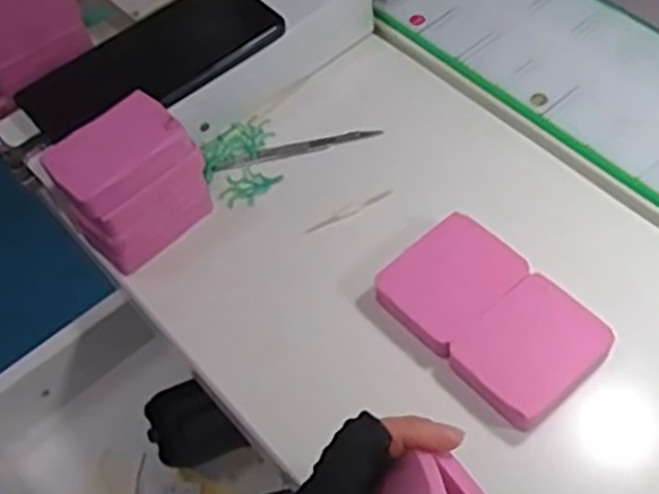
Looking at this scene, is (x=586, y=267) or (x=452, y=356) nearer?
(x=452, y=356)

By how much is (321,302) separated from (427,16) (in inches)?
9.57

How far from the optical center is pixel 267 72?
0.528m

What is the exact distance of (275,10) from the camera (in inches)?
20.43

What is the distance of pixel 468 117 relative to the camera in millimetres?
506

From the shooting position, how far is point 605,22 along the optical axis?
552mm

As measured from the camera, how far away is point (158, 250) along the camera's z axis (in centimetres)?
48.0

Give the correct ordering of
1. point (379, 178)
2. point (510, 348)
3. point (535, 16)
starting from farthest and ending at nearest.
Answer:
point (535, 16) → point (379, 178) → point (510, 348)

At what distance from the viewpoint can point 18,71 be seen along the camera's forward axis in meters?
0.520

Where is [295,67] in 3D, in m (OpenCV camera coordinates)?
(-0.023, -0.124, 0.546)

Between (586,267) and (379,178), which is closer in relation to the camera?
(379,178)

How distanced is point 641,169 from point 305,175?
20.9 cm

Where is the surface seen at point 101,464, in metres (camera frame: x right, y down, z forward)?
(-0.150, 0.143, 0.520)

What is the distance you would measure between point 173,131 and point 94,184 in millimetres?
51

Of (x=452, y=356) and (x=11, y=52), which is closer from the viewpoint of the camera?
(x=452, y=356)

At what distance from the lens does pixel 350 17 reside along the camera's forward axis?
0.547 metres

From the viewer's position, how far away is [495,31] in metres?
0.550

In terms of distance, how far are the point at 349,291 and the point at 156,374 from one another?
0.634ft

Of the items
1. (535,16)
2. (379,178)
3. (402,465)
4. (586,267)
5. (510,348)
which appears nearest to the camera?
(402,465)

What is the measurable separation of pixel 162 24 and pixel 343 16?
0.121 metres

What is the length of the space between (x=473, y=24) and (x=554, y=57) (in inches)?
2.54

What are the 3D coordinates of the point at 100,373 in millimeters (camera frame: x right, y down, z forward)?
(-158, 87, 546)

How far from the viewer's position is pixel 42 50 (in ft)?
1.690
